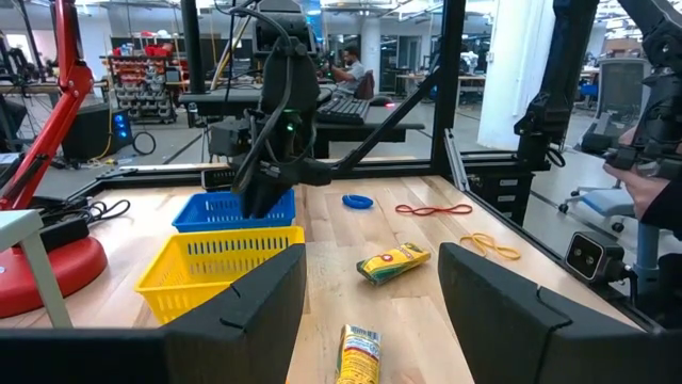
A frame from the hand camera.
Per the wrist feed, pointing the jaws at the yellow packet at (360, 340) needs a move down.
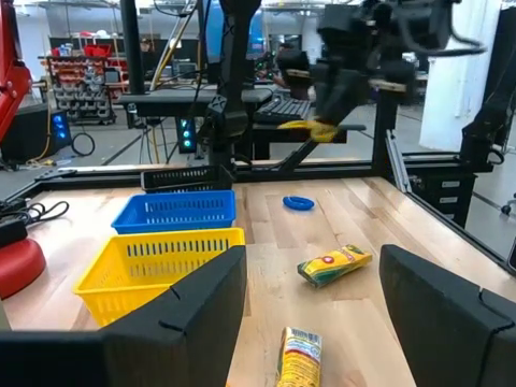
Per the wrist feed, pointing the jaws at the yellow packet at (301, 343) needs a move down.
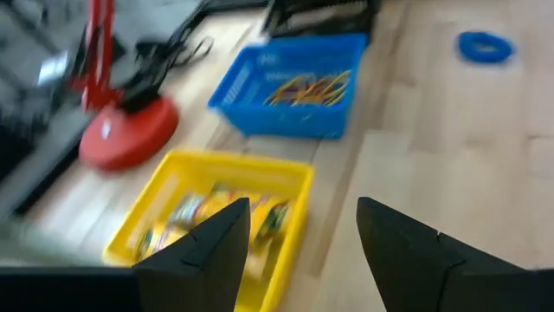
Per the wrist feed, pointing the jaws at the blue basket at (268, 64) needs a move up.
